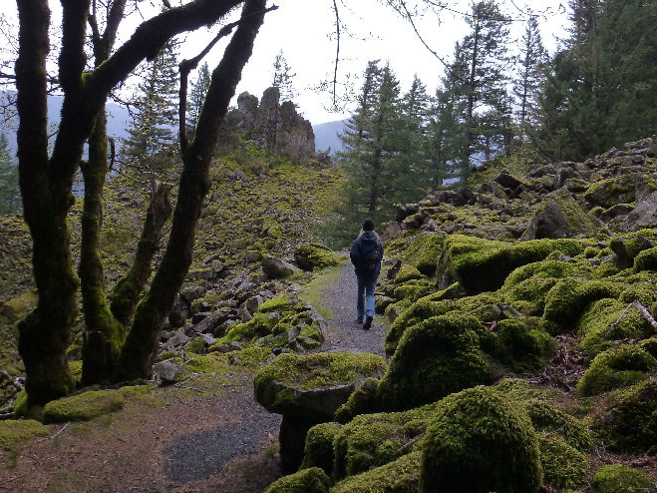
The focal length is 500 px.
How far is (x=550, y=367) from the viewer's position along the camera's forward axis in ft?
11.8

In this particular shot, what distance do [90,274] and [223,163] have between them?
3552 cm

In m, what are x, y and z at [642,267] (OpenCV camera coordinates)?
(3.12, 0.21, 4.92)

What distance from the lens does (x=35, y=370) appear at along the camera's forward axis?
635 cm

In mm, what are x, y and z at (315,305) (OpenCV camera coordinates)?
(-303, 1408, 11872)

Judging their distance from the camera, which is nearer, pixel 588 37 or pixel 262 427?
pixel 262 427

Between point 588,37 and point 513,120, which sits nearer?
point 588,37

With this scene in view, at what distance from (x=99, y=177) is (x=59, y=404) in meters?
3.49

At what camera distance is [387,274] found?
47.1ft

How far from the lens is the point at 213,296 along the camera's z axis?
15901 millimetres

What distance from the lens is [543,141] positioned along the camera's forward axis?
846 inches

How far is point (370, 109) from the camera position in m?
23.6

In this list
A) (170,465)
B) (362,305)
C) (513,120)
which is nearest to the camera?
(170,465)

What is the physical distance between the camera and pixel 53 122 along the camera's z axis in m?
6.26

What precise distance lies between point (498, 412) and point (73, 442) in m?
5.01

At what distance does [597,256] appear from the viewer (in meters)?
6.17

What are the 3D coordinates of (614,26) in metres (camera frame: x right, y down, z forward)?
(12.43, -9.55, 21.54)

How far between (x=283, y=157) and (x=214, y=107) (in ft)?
133

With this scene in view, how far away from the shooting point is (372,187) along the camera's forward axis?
2465 cm

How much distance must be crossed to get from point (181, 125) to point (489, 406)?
540cm

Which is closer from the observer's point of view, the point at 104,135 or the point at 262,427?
the point at 262,427

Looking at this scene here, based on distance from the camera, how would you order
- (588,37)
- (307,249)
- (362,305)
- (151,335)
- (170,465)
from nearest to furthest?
(170,465)
(151,335)
(362,305)
(307,249)
(588,37)

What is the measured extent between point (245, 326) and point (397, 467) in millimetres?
8494
